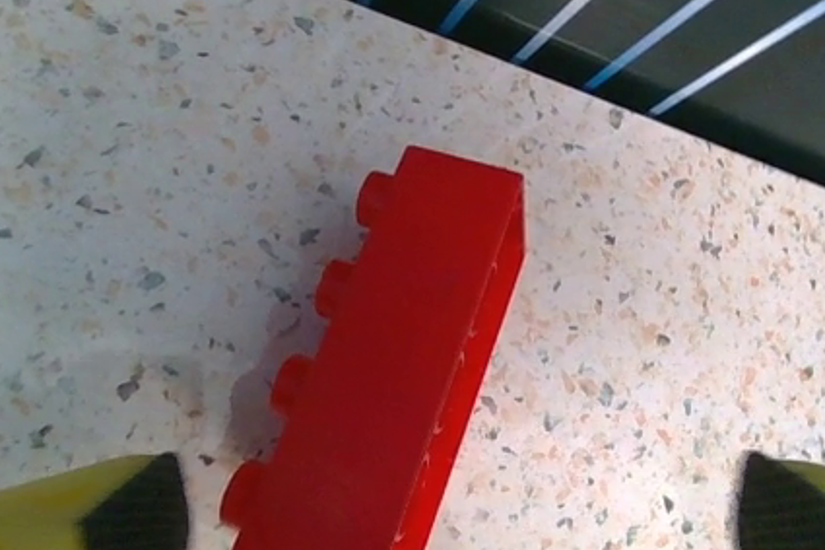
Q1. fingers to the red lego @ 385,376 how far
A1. approx. 1.9 cm

